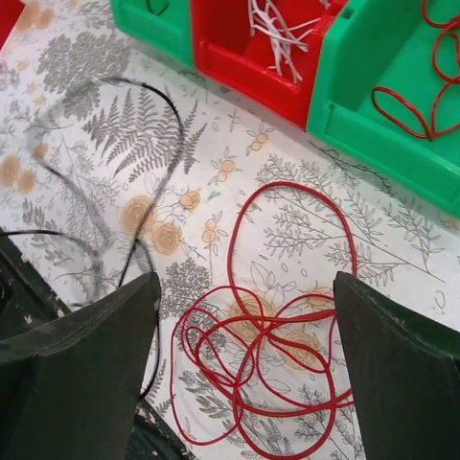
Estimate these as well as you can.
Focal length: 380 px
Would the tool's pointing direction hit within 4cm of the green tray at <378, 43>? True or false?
False
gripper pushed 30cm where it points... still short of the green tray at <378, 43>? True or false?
False
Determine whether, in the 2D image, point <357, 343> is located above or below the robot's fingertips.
Below
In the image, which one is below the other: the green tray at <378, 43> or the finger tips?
The finger tips
